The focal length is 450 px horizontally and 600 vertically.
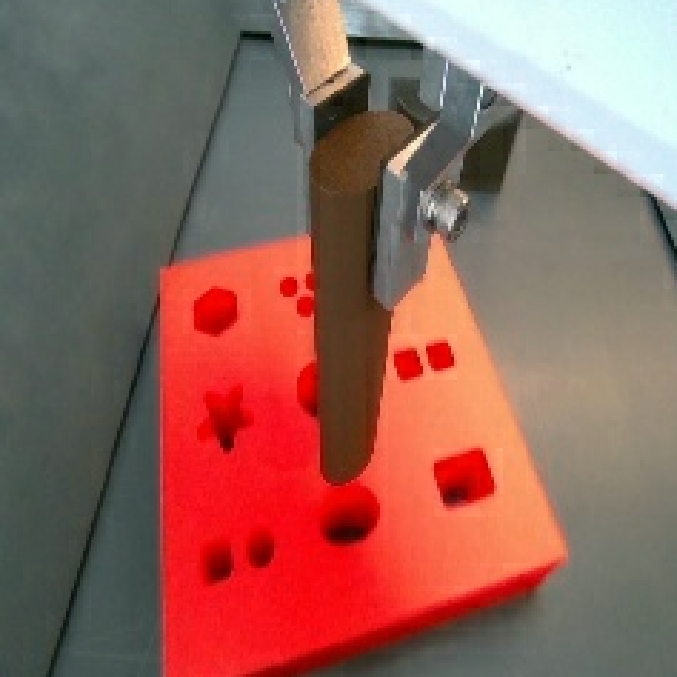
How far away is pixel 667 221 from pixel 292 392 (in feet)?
1.371

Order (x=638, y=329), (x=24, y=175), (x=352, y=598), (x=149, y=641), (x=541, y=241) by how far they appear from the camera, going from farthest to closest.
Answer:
(x=541, y=241), (x=638, y=329), (x=24, y=175), (x=149, y=641), (x=352, y=598)

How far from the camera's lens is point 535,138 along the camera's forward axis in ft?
1.733

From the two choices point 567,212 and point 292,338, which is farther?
point 567,212

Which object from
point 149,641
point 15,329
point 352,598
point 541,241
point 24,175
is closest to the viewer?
point 352,598

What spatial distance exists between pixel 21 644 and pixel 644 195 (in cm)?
61.8

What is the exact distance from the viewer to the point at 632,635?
28.6cm

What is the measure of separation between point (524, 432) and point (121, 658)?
30.5 centimetres

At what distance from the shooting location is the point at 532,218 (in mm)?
464

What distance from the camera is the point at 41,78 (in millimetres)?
360

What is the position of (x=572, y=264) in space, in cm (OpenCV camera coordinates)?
(22.9, -5.4, 43.6)

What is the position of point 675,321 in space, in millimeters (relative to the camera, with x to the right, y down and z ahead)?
(307, -12, 406)

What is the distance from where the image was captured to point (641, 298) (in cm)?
41.7

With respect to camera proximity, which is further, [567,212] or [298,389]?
[567,212]

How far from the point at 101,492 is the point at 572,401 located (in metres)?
0.368

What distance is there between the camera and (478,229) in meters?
0.455

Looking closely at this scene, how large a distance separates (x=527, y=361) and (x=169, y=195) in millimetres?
354

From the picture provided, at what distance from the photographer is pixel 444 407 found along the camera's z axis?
303 millimetres

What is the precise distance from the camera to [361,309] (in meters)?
0.152

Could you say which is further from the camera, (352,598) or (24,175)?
(24,175)

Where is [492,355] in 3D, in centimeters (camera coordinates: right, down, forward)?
(13.2, 1.1, 38.4)

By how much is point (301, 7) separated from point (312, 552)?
0.694 ft

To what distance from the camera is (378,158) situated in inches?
4.93
